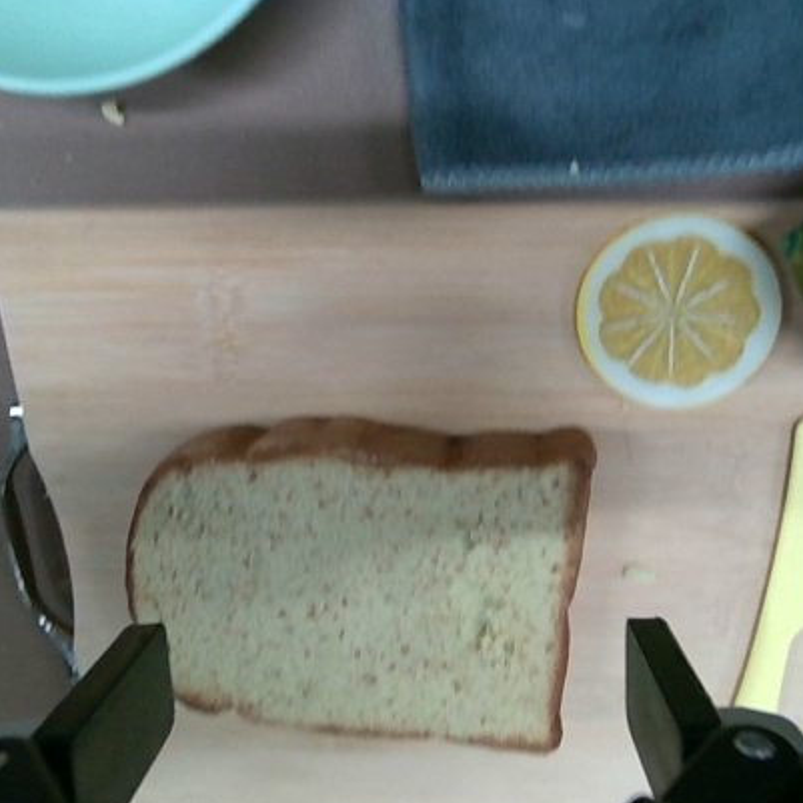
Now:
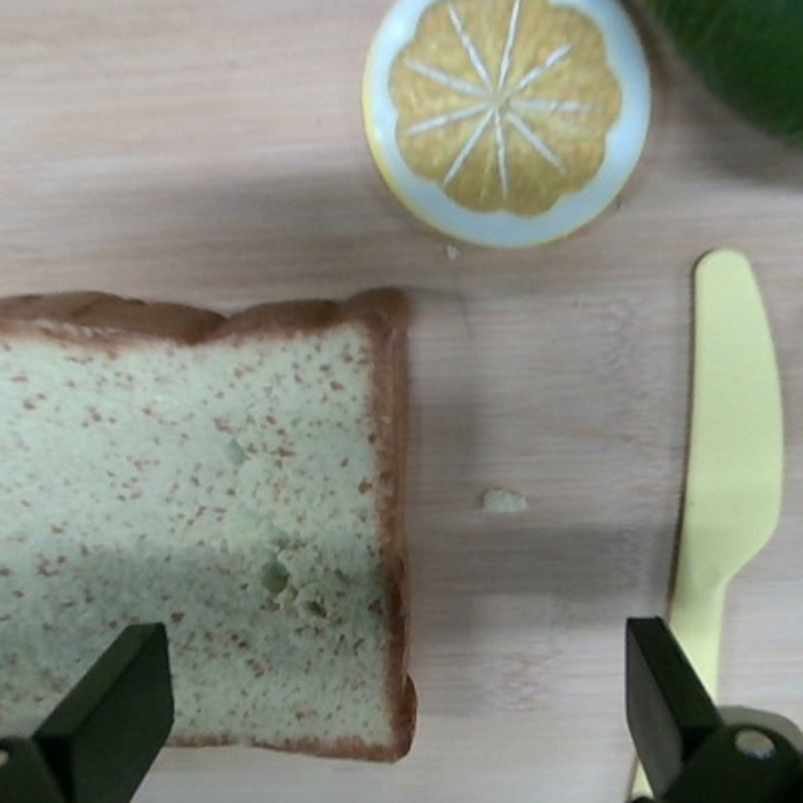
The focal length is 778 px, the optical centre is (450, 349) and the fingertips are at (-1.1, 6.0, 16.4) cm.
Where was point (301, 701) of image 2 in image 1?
[486, 710]
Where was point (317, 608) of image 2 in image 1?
[508, 647]
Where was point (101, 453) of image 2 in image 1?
[369, 538]
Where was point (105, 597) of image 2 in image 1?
[354, 635]
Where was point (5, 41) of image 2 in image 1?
[319, 245]
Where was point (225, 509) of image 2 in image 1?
[453, 579]
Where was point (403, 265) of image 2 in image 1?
[589, 412]
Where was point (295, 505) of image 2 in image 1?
[504, 579]
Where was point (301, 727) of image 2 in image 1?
[483, 728]
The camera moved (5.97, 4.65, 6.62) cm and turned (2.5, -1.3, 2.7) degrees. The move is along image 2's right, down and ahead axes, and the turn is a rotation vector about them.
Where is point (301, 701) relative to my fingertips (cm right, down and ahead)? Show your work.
Same point in image 1: (486, 710)
Lens distortion: small
Corrected for the turn = (486, 710) rotated by (-2.5, 1.3, -2.7) degrees = (523, 750)
Parallax in x = 523 - 301 = 222 px
Pixels from centre = 523 - 450 = 73 px
Depth = (focal length · move right - pixels from centre · move ahead) / parallax = (778 · 5.97 - 73 · 6.62) / 222 = (4644.66 - 483.26) / 222 = 4161.4 / 222 = 18.7 cm
Right of the camera = (x - centre x) · depth / focal length = (301 - 450) · 18.7 / 778 = -3.6 cm
Down from the camera = (y - centre y) · depth / focal length = (701 - 349) · 18.7 / 778 = 8.5 cm
From the fingertips = (right, down, depth) - fingertips = (-3.6, 8.5, 18.7) - (-1.1, 6.0, 16.4) = (-2.5, 2.5, 2.3) cm
If I closed now, would that point be between the fingertips? no
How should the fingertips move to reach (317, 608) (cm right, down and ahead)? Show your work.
Same point in image 1: (508, 647)
Lens distortion: small
Corrected for the turn = (508, 647) rotated by (-2.5, 1.3, -2.7) degrees = (542, 684)
Parallax in x = 542 - 317 = 225 px
Pixels from centre = 542 - 450 = 92 px
Depth = (focal length · move right - pixels from centre · move ahead) / parallax = (778 · 5.97 - 92 · 6.62) / 225 = (4644.66 - 609.04) / 225 = 4035.62 / 225 = 17.9 cm
Right of the camera = (x - centre x) · depth / focal length = (317 - 450) · 17.9 / 778 = -3.1 cm
Down from the camera = (y - centre y) · depth / focal length = (608 - 349) · 17.9 / 778 = 6.0 cm
From the fingertips = (right, down, depth) - fingertips = (-3.1, 6.0, 17.9) - (-1.1, 6.0, 16.4) = (-2.0, 0.0, 1.5) cm
If I closed now, would that point be between the fingertips? no
